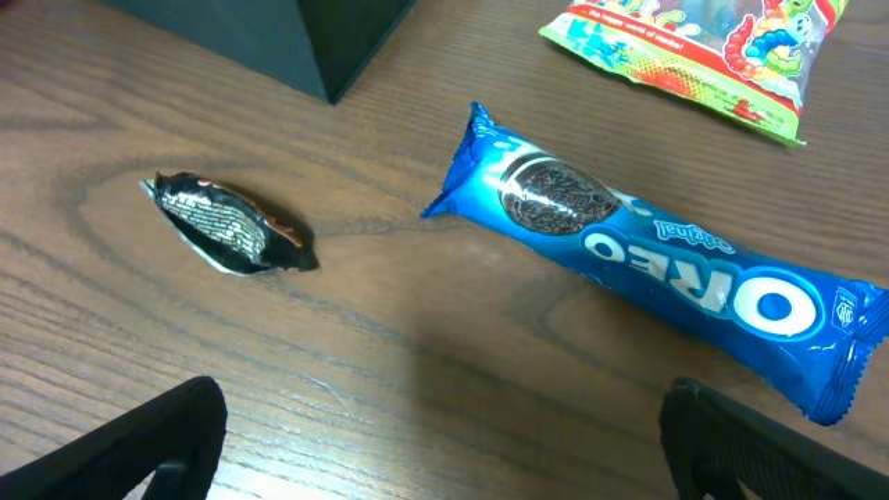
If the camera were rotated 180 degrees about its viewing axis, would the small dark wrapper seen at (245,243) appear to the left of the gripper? No.
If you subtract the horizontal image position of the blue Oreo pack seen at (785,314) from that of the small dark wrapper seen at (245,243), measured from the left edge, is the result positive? No.
